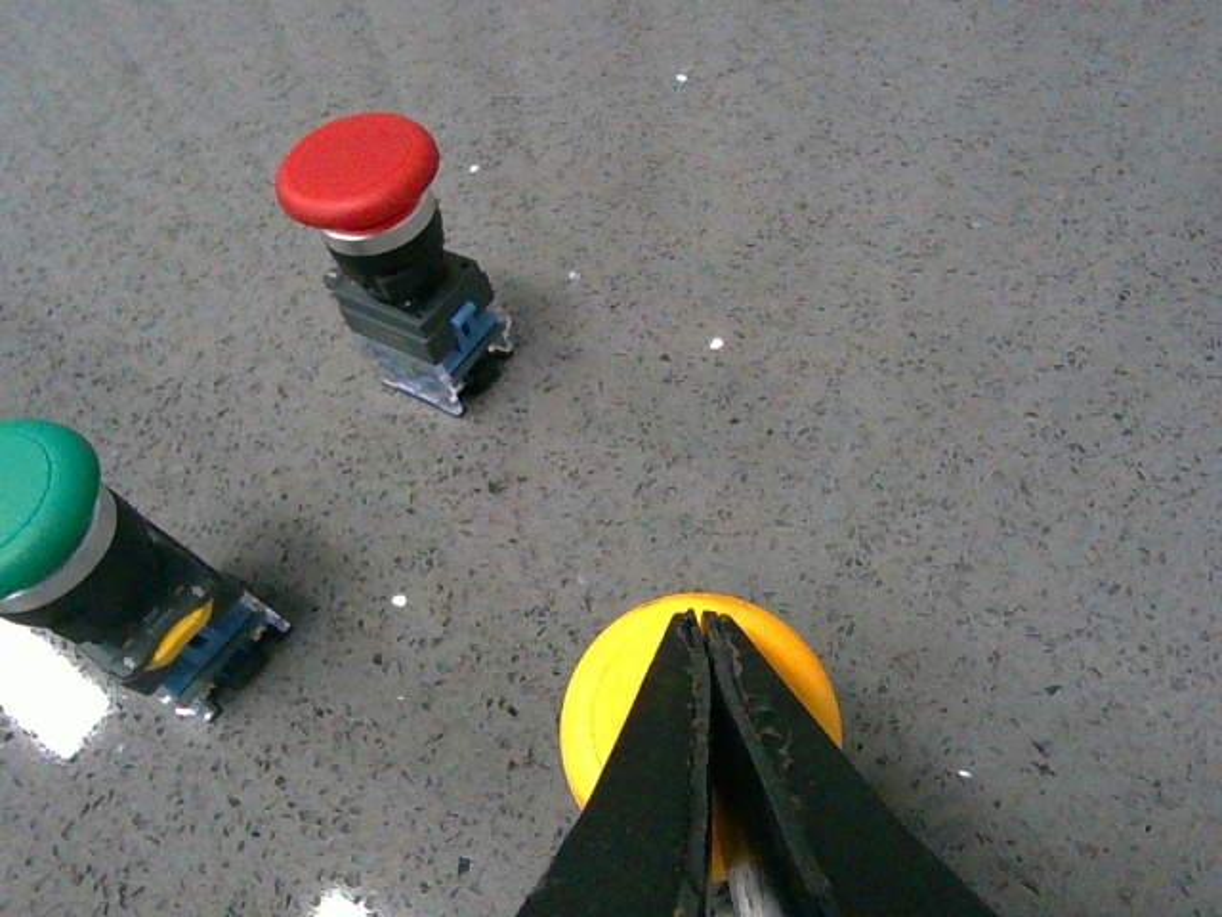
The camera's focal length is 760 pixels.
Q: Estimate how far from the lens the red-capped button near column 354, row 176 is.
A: I'd say 17.8 cm.
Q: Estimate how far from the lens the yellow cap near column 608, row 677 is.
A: I'd say 10.7 cm.
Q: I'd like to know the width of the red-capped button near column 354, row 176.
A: About 3.8 cm across.
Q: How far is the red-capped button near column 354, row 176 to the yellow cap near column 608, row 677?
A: It comes to 13.5 cm.
